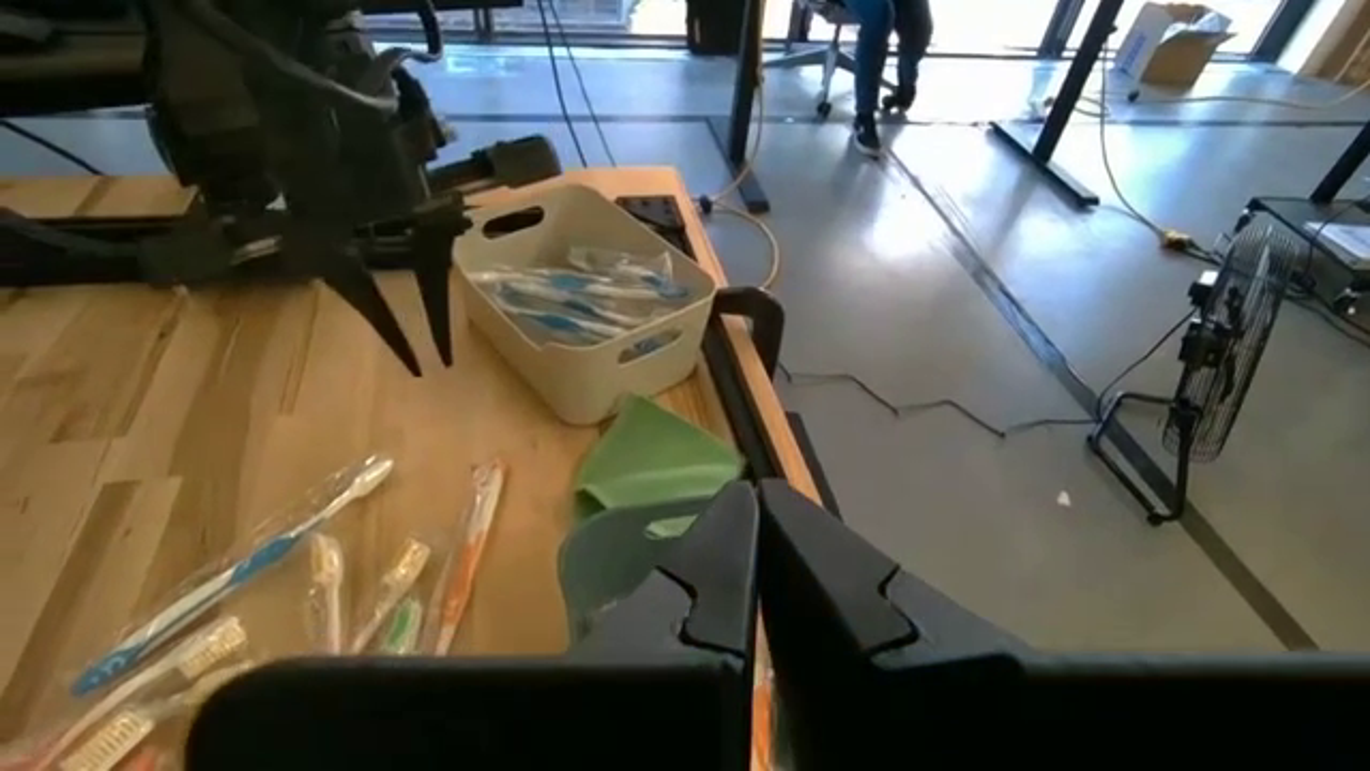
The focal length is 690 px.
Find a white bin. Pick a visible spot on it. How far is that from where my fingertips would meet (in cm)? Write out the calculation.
Where the fingertips would meet: pixel (764, 502), depth: about 10.9 cm
White bin: pixel (583, 375), depth: about 46.5 cm
Forward = object depth - fingertip depth = 46.5 - 10.9 = 35.6 cm
Right of the fingertips: about -8.7 cm
Down from the fingertips: about -2.4 cm
Distance = sqrt(forward^2 + right^2 + down^2) = sqrt(35.6^2 + (-8.7)^2 + (-2.4)^2) = 36.7 cm
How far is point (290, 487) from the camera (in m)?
0.437
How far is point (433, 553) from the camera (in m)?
0.414
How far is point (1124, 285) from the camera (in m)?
2.322
